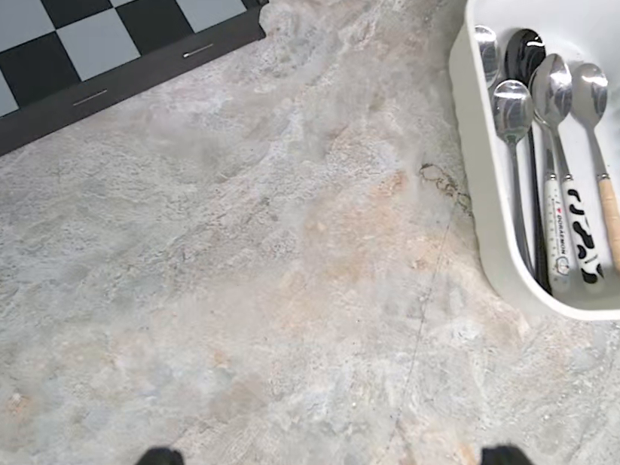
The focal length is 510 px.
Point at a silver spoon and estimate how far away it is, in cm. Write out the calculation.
Location: (590, 77)
Opposite edges: (587, 63), (614, 267)
Size in the image = sqrt((614 - 587)^2 + (267 - 63)^2) = 206 px
Actual size ≈ 15.9 cm
Depth = focal length * actual size / size in the image = 510 * 15.9 / 206 = 39.4 cm
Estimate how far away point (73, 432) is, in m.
0.300
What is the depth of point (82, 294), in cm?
32.4
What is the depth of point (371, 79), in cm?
41.0
